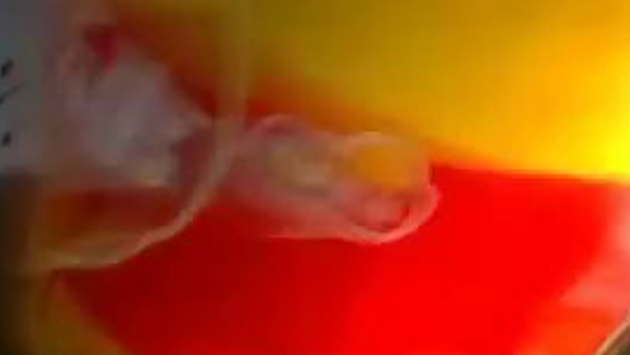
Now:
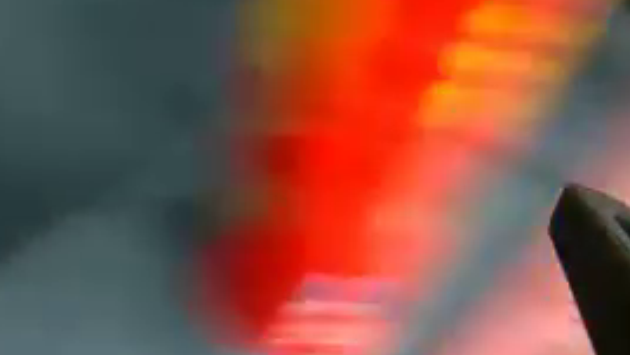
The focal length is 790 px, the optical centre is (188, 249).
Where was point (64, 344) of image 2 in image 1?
out of view
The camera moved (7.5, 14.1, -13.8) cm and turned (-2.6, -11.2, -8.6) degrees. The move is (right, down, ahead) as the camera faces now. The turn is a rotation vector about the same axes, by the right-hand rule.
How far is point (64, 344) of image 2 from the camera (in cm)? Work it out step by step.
Match in image 1: out of view, so can't triangulate
Estimated depth ≈ 26.4 cm
